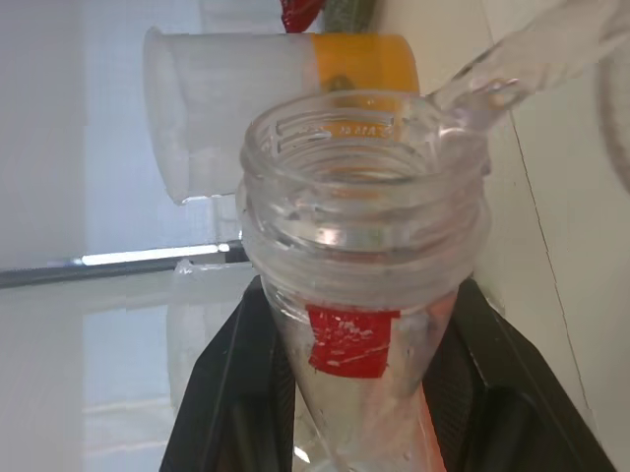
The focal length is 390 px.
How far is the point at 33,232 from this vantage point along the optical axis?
821 mm

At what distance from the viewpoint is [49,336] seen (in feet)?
2.621

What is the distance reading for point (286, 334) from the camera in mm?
65

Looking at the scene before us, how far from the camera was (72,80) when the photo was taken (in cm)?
84.0

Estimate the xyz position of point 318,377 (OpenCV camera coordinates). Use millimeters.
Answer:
(0, 24, 65)

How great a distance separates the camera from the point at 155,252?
2.700ft

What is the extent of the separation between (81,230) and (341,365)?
91.7 centimetres

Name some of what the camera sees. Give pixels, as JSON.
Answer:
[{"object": "juice bottle", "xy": [364, 296]}]

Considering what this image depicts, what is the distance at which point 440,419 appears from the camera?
7.0 cm

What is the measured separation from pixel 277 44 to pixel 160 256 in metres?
0.570

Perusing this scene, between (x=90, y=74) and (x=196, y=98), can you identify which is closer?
(x=196, y=98)

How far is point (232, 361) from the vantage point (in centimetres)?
6.1

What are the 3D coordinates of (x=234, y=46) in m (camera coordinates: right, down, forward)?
(-0.082, -0.188, 0.390)

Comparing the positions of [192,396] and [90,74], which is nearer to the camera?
[192,396]

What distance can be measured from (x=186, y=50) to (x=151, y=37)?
0.142 feet

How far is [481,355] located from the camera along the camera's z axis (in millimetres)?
61

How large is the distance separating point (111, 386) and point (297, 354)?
0.887 meters

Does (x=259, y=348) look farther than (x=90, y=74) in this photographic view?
No
